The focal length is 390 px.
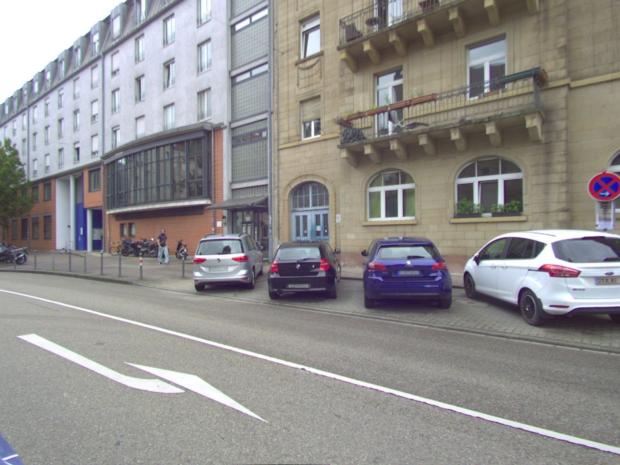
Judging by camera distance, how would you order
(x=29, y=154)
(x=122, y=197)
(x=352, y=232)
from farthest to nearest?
(x=29, y=154) → (x=122, y=197) → (x=352, y=232)

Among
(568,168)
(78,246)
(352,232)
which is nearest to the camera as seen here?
(568,168)

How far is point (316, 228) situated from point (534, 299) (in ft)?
36.8

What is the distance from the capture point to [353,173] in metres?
15.4

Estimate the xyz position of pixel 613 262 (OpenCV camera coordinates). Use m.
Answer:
(4.61, 0.44, 6.20)

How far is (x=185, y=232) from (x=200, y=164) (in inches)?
221

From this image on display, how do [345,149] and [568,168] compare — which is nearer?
[568,168]

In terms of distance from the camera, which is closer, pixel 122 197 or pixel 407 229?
pixel 407 229

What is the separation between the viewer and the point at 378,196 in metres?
15.4

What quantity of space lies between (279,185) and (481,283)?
11312 millimetres

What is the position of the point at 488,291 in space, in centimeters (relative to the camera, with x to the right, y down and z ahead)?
(377, 121, 845)

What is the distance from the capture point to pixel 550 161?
37.6ft

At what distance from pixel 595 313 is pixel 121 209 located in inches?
1040

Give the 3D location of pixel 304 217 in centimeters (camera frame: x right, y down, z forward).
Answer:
(-26, -65, 1777)

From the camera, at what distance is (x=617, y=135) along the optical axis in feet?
35.9

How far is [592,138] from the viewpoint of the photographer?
442 inches

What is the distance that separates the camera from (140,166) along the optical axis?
24374 millimetres

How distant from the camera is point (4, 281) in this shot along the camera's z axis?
14.7 metres

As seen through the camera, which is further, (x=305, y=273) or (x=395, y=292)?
(x=305, y=273)

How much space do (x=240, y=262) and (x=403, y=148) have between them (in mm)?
6997

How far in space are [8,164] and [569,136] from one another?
134ft

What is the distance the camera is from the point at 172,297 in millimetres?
10267

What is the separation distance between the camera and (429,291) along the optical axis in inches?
299
